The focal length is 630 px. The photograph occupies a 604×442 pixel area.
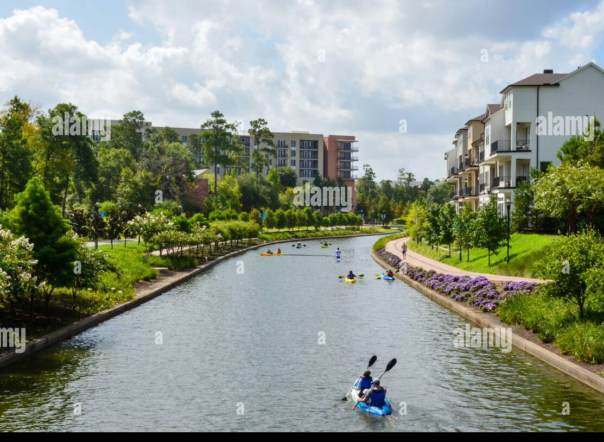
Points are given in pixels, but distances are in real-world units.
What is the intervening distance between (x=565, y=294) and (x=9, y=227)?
18.9 metres

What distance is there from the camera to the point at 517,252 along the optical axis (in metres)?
39.3

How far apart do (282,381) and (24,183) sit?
52699 millimetres

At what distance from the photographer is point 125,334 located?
22.6 metres

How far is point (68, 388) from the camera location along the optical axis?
15.7m

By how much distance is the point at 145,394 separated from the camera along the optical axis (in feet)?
49.7

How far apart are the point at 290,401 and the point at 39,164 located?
64471 mm

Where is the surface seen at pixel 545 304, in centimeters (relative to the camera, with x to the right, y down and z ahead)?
(867, 299, 2208)

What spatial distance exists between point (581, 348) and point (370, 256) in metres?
47.2

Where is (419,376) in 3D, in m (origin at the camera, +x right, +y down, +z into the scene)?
(3.16, 4.19, 16.83)

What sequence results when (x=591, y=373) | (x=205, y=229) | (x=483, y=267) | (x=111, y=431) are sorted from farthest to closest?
(x=205, y=229)
(x=483, y=267)
(x=591, y=373)
(x=111, y=431)

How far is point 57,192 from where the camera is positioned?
7556cm

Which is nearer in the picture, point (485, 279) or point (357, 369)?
point (357, 369)

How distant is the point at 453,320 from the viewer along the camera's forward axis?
84.4 ft

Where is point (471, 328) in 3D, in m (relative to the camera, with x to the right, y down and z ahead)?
(6.46, 4.09, 23.76)

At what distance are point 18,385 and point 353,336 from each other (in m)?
11.1

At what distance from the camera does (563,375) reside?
16458 mm

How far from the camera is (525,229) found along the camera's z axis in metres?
45.7

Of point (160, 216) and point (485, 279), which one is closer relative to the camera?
point (485, 279)

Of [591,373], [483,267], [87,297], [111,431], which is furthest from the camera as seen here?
[483,267]

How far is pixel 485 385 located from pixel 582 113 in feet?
145

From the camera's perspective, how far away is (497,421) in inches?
515

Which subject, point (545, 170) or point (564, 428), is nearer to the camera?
point (564, 428)
